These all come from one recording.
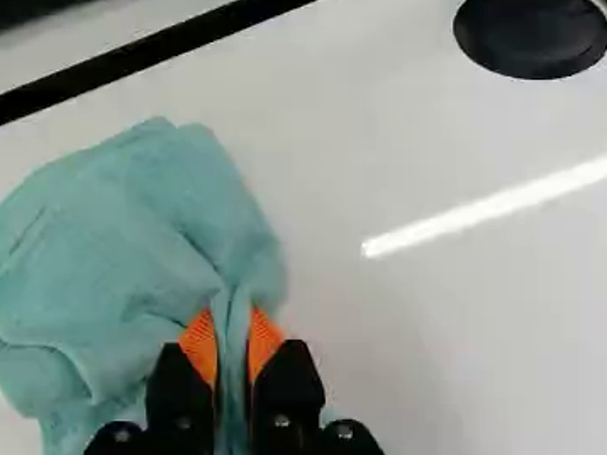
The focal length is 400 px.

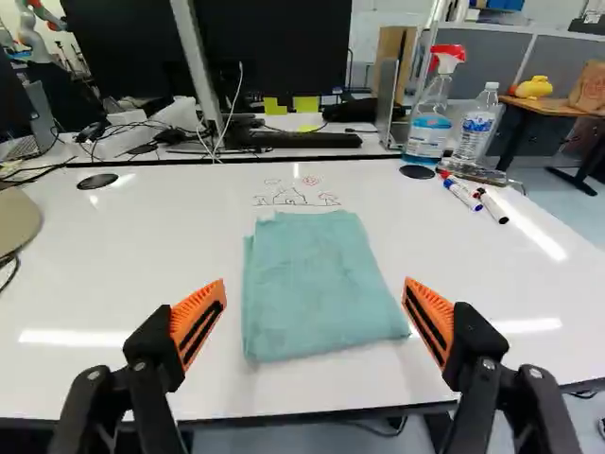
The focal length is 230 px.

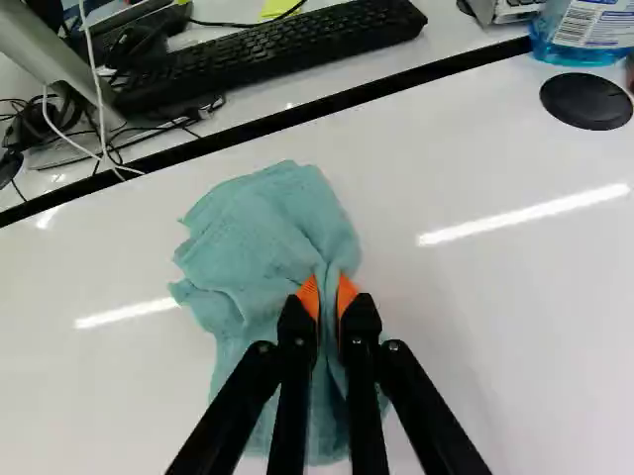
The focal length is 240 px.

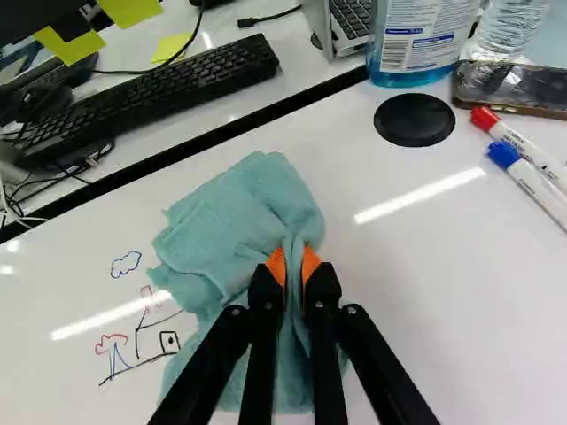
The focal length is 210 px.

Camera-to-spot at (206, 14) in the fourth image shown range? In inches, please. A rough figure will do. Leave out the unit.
18

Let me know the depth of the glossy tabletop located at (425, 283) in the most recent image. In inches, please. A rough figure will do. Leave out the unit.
7

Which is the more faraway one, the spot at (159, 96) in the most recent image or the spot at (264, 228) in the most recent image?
spot at (159, 96) in the most recent image

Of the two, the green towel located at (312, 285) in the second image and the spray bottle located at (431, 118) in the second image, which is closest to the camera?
green towel

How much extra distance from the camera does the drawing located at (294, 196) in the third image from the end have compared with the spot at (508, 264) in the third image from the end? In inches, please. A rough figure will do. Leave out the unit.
7

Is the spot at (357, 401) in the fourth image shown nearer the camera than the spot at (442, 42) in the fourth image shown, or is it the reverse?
spot at (357, 401) in the fourth image shown

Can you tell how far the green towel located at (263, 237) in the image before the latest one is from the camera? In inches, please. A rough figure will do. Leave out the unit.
9

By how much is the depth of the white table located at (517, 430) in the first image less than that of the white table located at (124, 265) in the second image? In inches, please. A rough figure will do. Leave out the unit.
6

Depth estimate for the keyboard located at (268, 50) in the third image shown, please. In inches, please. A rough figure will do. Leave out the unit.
13

